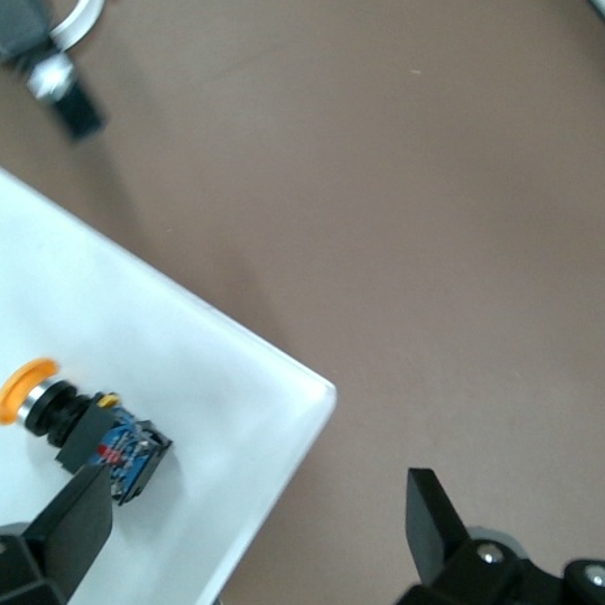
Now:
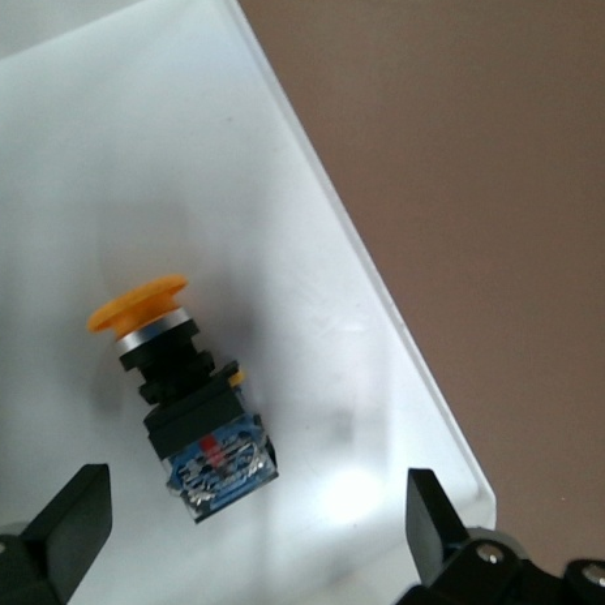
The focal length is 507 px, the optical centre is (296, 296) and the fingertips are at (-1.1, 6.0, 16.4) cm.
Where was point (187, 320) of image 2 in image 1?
[57, 382]
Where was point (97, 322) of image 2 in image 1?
out of view
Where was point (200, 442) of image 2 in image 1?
[96, 451]
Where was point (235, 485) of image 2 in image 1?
[134, 467]
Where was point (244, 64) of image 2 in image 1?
[35, 207]
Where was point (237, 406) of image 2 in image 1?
[110, 416]
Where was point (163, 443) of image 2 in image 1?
[71, 465]
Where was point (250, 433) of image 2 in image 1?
[128, 428]
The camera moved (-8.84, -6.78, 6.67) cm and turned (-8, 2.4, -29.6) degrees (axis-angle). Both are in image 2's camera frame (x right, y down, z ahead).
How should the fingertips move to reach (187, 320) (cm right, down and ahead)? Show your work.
Match in image 1: (57, 382)
Lens distortion: small
Without the rotation = (57, 382) rotated by (8, -2.4, 29.6) degrees = (37, 177)
Disparity in x = 37 - 187 = -150 px
Pixels from centre = 37 - 296 = -259 px
Depth = (focal length × move right - pixels from centre × move ahead) / disparity = (507 × (-8.84) - (-259) × 6.67) / (-150) = (-4481.88 - (-1727.53)) / (-150) = -2754.35 / (-150) = 18.4 cm
Right of the camera = (x - centre x) × depth / focal length = (187 - 296) × 18.4 / 507 = -4.0 cm
Down from the camera = (y - centre y) × depth / focal length = (320 - 296) × 18.4 / 507 = 0.9 cm
From the fingertips = (right, down, depth) - fingertips = (-4.0, 0.9, 18.4) - (-1.1, 6.0, 16.4) = (-2.9, -5.1, 2.0) cm
Between the fingers? no
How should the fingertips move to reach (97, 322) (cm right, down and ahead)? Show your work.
Match in image 1: out of view, so can't triangulate
Estimated depth ≈ 17.7 cm
Right of the camera = (x - centre x) × depth / focal length = (97 - 296) × 17.7 / 507 = -6.9 cm
Down from the camera = (y - centre y) × depth / focal length = (322 - 296) × 17.7 / 507 = 0.9 cm
From the fingertips = (right, down, depth) - fingertips = (-6.9, 0.9, 17.7) - (-1.1, 6.0, 16.4) = (-5.8, -5.1, 1.3) cm
Between the fingers? no
